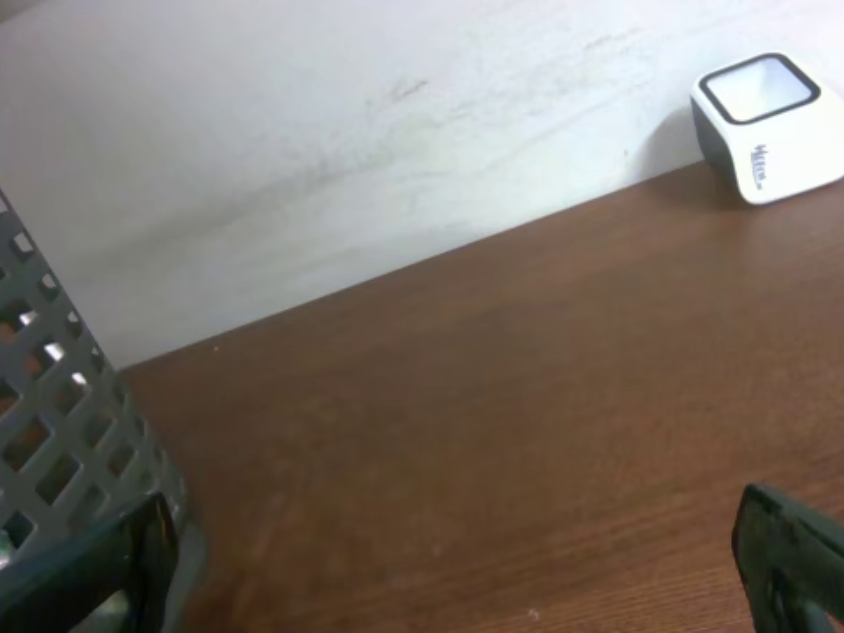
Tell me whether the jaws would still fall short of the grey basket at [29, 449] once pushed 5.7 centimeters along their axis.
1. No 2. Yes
2
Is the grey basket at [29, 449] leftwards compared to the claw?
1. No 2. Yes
2
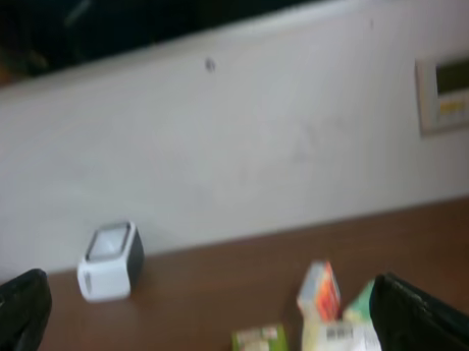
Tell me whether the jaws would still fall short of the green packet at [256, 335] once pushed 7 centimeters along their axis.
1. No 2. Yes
2
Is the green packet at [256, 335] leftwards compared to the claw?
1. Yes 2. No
2
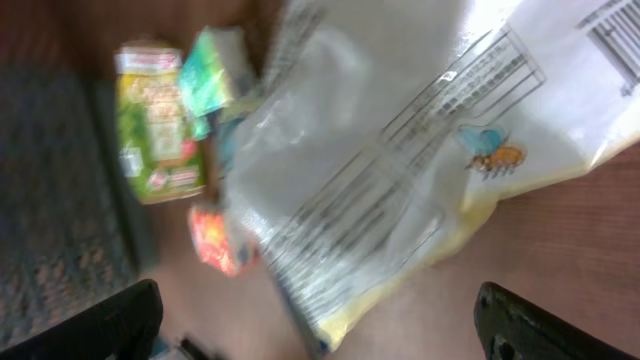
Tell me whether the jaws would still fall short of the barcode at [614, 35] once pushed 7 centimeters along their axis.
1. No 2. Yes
1
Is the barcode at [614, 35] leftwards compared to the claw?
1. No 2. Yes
1
